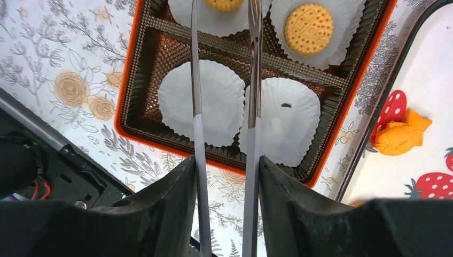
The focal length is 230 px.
Operator: If a robot asked for the leftmost of the round golden cookie at (309, 26) and the white paper cup at (222, 84) picked the round golden cookie at (309, 26), did it make a mistake?
Robot: yes
Operator: Between the claim that the white paper cup at (222, 84) is further left than the round golden cookie at (309, 26) and the claim that the round golden cookie at (309, 26) is further left than the white paper cup at (222, 84), which is correct, the first claim or the second claim?
Robot: the first claim
Operator: If one sentence says the white strawberry tray at (412, 175) is not left of centre and another says the white strawberry tray at (412, 175) is not right of centre, which sentence is wrong, the first or the second?
Robot: the second
